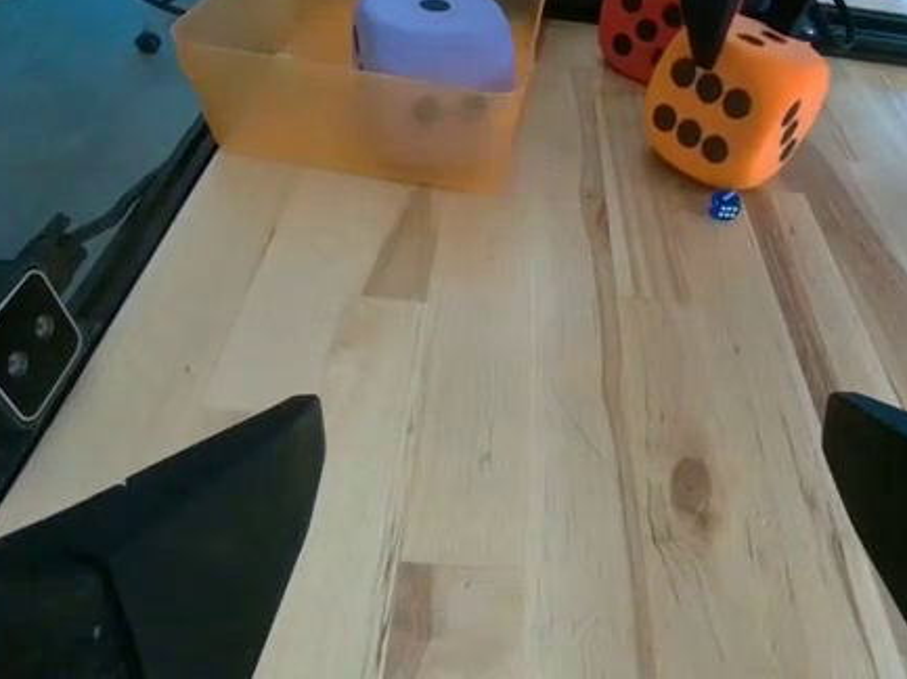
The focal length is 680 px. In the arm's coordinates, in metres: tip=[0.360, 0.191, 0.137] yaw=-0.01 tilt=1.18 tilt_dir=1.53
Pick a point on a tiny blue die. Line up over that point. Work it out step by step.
Tiny blue die: pixel (721, 208)
Spot straight below the gripper: below the image
Gap right in the image ≈ 0.115 m
Gap up in the image ≈ 0.262 m
Image right, in the arm's axes = (cos(yaw), sin(yaw)) = (cos(-0.01), sin(-0.01)) = (1.000, -0.010)
Image up, in the arm's axes = (-sin(yaw), cos(yaw)) = (0.010, 1.000)
Move = gap right × image right + gap up × image up = 0.115 × (1.000, -0.010) + 0.262 × (0.010, 1.000) = (0.118, 0.261) m
New position = tip + move = (0.360, 0.191) + (0.118, 0.261) = (0.478, 0.452) m
Length of the move = √(0.118² + 0.261²) = 0.286 m
Already lined up (within 0.02 m)? 0.286 ≥ 0.02, so no
